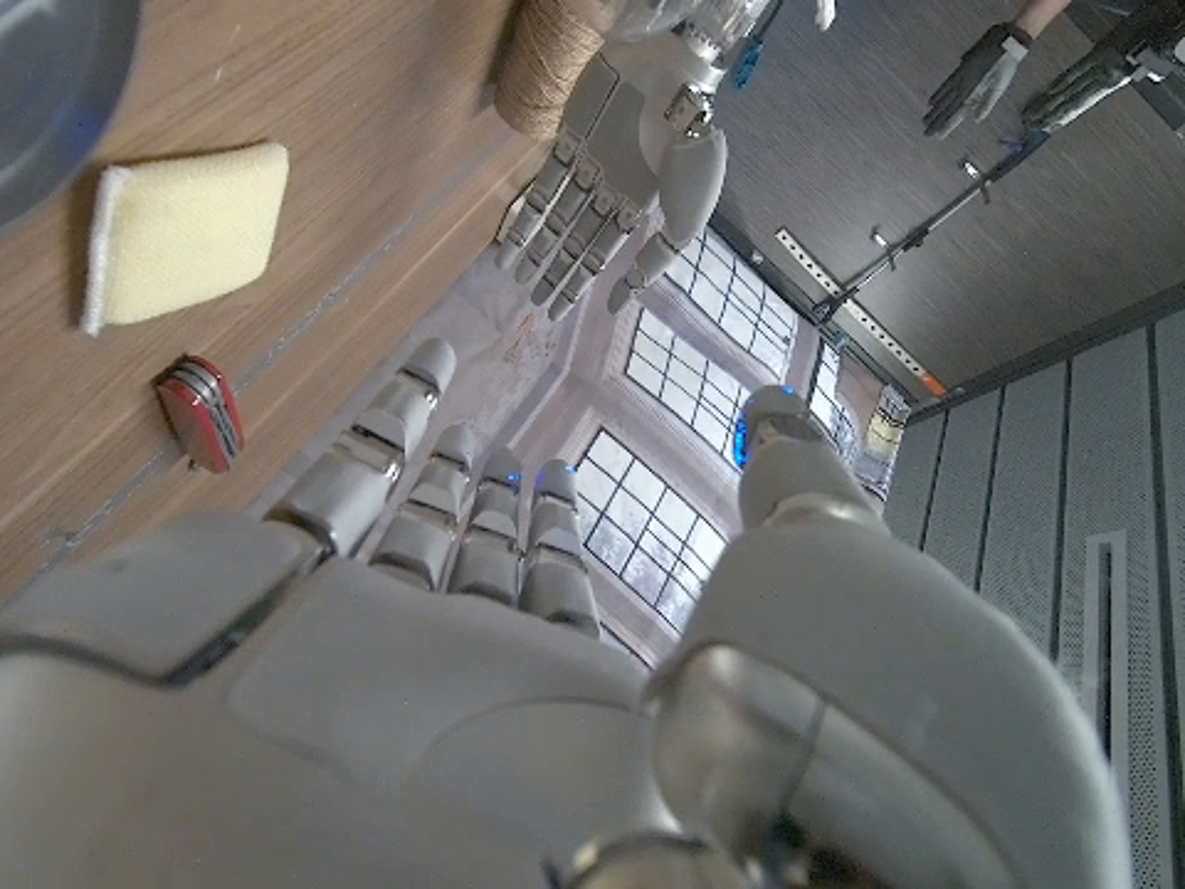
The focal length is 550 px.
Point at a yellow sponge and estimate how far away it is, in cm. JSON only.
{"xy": [186, 211], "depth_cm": 24.0}
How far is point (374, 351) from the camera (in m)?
0.709
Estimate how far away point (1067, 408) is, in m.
1.755
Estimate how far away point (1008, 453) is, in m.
1.829
